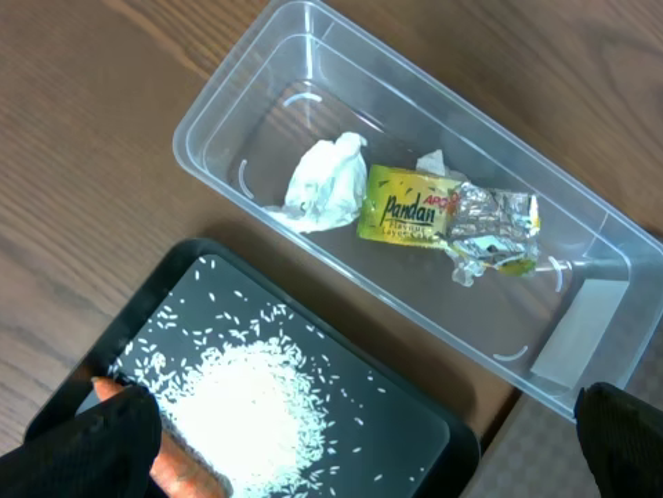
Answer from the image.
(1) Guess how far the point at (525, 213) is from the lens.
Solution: 295 millimetres.
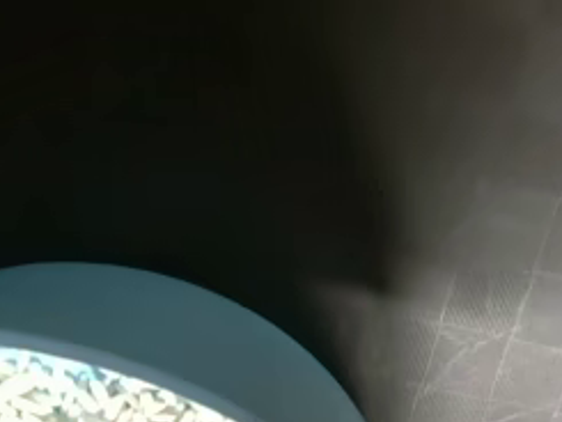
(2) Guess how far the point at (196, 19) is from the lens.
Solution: 112 millimetres.
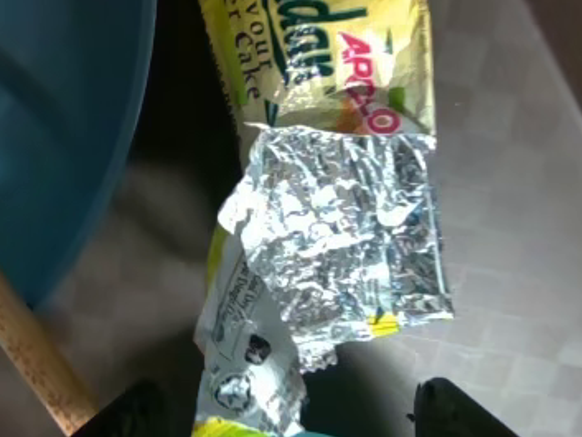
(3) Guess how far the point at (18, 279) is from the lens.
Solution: 116 millimetres.
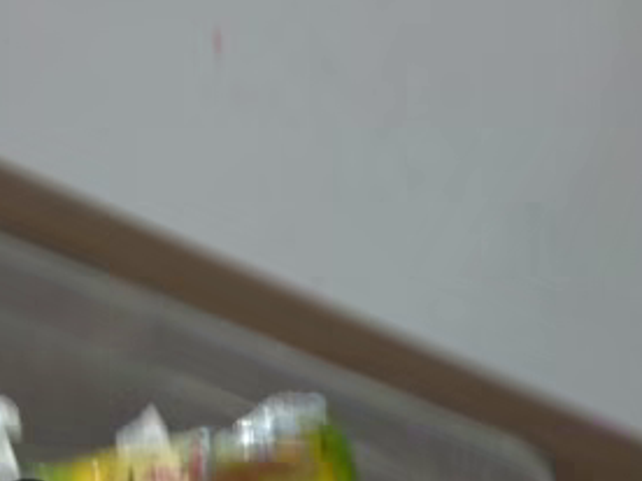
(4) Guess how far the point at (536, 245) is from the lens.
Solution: 610 millimetres.
